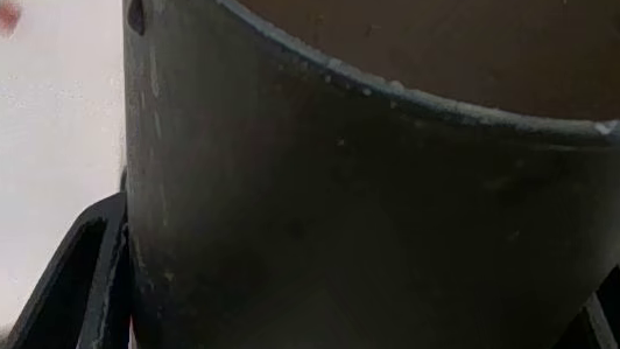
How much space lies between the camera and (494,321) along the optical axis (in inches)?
3.34

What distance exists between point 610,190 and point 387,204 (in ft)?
0.067

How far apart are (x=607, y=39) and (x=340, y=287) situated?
0.060 meters

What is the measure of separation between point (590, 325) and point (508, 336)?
0.058ft

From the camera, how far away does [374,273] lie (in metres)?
0.078

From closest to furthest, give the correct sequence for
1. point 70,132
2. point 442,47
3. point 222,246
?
point 222,246 → point 442,47 → point 70,132

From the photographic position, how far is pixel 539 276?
0.262 ft

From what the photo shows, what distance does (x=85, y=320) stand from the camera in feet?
0.324

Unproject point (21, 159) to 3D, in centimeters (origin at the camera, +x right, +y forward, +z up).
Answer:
(-9.3, 24.0, 0.5)

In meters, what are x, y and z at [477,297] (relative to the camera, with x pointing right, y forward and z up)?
(0.017, 0.080, -0.013)

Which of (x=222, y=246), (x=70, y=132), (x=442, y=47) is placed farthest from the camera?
(x=70, y=132)

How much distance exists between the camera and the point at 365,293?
8.0 cm

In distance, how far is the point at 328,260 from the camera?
78mm

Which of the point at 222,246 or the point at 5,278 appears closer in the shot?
the point at 222,246

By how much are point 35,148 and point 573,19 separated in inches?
6.99

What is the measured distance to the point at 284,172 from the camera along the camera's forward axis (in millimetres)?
72

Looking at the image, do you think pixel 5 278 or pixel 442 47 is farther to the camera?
pixel 5 278

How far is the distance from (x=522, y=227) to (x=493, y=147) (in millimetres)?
11

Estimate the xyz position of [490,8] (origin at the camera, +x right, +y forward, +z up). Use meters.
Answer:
(0.029, 0.128, 0.026)

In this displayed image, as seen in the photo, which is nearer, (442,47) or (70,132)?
(442,47)

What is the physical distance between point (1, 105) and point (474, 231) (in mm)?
189

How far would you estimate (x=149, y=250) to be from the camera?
0.098 m

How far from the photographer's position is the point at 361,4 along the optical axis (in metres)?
0.132
